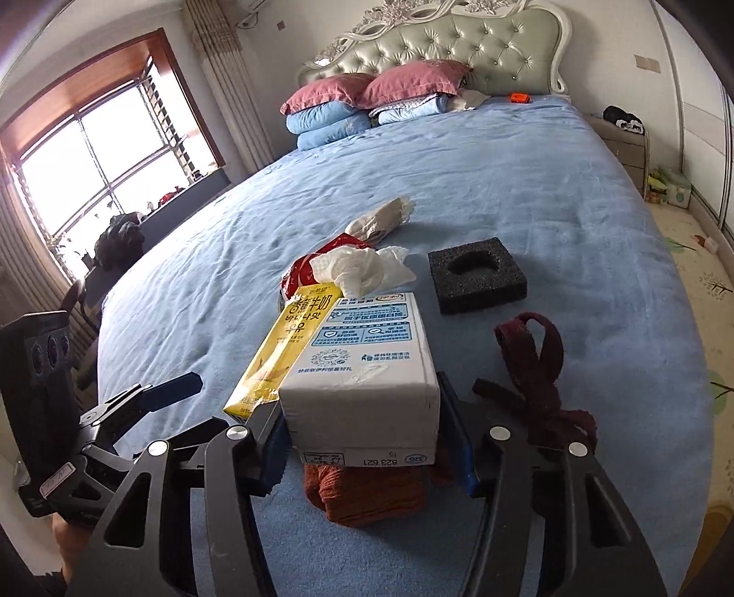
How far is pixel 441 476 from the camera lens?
106mm

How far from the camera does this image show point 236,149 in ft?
6.340

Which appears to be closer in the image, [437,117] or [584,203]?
[584,203]

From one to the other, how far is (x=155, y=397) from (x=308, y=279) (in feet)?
0.594

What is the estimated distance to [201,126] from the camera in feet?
5.483

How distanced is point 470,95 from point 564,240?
147.1 cm

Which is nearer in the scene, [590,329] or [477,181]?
[590,329]

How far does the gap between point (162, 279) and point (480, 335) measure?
773 millimetres

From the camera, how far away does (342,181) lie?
60.6 cm

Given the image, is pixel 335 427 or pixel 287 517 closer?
pixel 335 427

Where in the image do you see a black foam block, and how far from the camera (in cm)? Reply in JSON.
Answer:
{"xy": [477, 276], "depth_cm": 19.5}

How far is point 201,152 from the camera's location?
196.6 centimetres

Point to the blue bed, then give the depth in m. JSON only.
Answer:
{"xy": [528, 193], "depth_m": 0.306}

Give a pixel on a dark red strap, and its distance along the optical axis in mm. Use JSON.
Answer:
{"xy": [537, 368], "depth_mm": 125}

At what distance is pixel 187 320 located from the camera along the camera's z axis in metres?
0.366

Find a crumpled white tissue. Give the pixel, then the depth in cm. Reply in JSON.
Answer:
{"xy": [363, 269], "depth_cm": 21.0}

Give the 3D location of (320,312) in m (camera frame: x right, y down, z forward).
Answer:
(-0.030, 0.002, 0.188)

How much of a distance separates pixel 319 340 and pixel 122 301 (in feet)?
3.291

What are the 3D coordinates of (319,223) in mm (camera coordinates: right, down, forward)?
(-75, -138, 441)

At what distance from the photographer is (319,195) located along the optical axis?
0.578 meters

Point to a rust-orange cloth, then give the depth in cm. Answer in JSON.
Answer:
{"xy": [367, 494], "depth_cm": 9.8}

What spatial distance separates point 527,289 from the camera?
0.195m

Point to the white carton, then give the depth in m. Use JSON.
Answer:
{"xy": [363, 368], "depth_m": 0.094}
